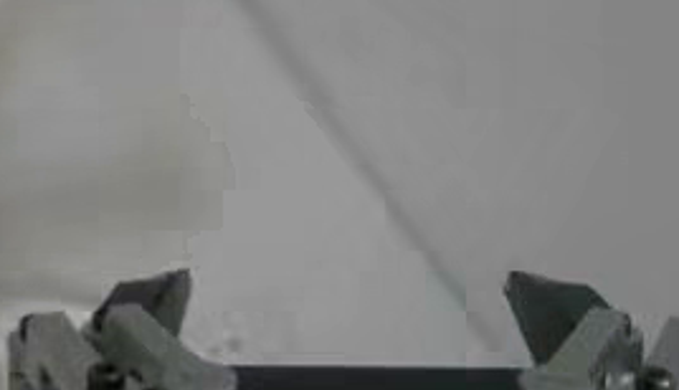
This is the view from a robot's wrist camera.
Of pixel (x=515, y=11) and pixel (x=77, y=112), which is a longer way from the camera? pixel (x=515, y=11)
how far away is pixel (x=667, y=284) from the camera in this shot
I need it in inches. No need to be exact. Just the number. 17
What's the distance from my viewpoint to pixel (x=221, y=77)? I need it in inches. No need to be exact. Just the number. 17
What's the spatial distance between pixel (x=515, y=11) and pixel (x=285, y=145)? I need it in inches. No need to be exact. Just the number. 6
